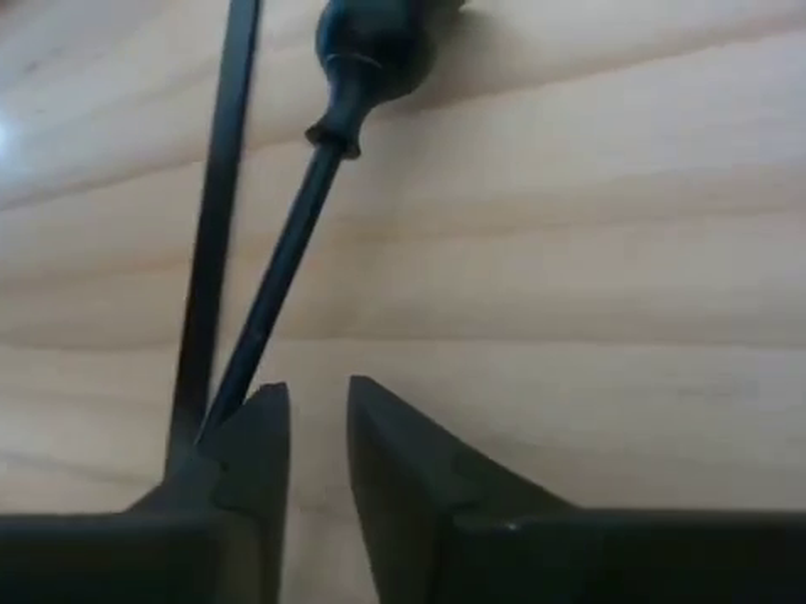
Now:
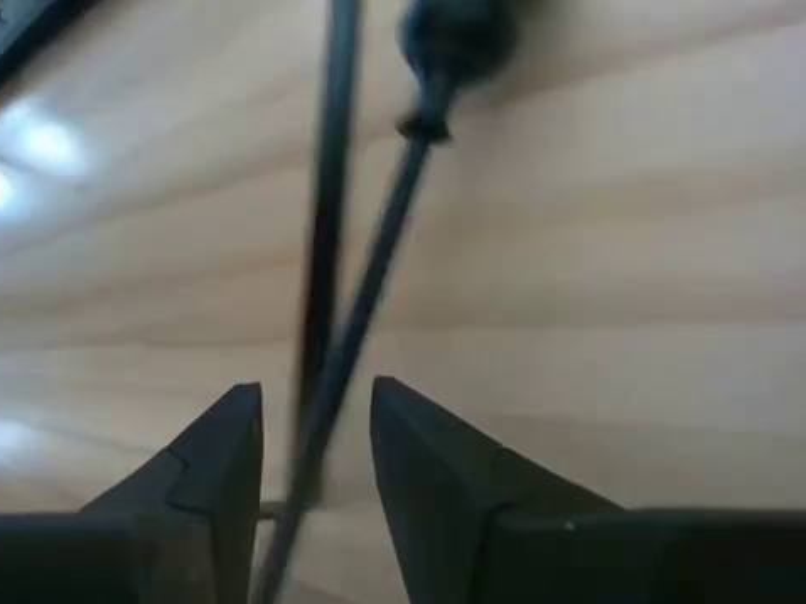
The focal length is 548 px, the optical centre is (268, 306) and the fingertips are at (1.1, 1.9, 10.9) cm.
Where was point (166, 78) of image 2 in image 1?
[68, 62]
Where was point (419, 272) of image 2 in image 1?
[309, 283]
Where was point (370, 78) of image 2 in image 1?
[265, 82]
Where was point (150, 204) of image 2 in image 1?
[44, 196]
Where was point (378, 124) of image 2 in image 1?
[273, 129]
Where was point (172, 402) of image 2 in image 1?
[51, 407]
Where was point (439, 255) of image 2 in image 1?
[330, 268]
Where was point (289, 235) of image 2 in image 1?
[179, 238]
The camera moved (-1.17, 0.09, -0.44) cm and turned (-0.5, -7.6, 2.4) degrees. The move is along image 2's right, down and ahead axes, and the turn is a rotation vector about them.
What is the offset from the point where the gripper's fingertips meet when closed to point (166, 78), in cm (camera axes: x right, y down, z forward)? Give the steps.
Match in image 1: (68, 62)
Lens distortion: small
Corrected for the turn = (68, 62) rotated by (0.5, 7.6, -2.4) degrees = (137, 73)
Shift in x = 137 - 166 = -29 px
Pixels from centre = 137 - 268 = -131 px
Depth = (focal length × move right - pixels from centre × move ahead) / shift = (548 × (-1.17) - (-131) × (-0.44)) / (-29) = (-641.16 - 57.64) / (-29) = -698.8 / (-29) = 24.1 cm
Right of the camera = (x - centre x) × depth / focal length = (166 - 268) × 24.1 / 548 = -4.5 cm
Down from the camera = (y - centre y) × depth / focal length = (78 - 306) × 24.1 / 548 = -10.0 cm
Offset = (right, down, depth) - fingertips = (-4.5, -10.0, 24.1) - (1.1, 1.9, 10.9) = (-5.6, -11.9, 13.2) cm
Would the fingertips close on that exact spot? no
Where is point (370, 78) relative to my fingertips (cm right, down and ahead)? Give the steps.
Match in image 1: (265, 82)
Lens distortion: small
Corrected for the turn = (265, 82) rotated by (0.5, 7.6, -2.4) degrees = (329, 74)
Shift in x = 329 - 370 = -41 px
Pixels from centre = 329 - 268 = 61 px
Depth = (focal length × move right - pixels from centre × move ahead) / shift = (548 × (-1.17) - 61 × (-0.44)) / (-41) = (-641.16 - (-26.84)) / (-41) = -614.32 / (-41) = 15.0 cm
Right of the camera = (x - centre x) × depth / focal length = (370 - 268) × 15.0 / 548 = 2.8 cm
Down from the camera = (y - centre y) × depth / focal length = (78 - 306) × 15.0 / 548 = -6.2 cm
Offset = (right, down, depth) - fingertips = (2.8, -6.2, 15.0) - (1.1, 1.9, 10.9) = (1.7, -8.1, 4.1) cm
Would the fingertips close on that exact spot? no
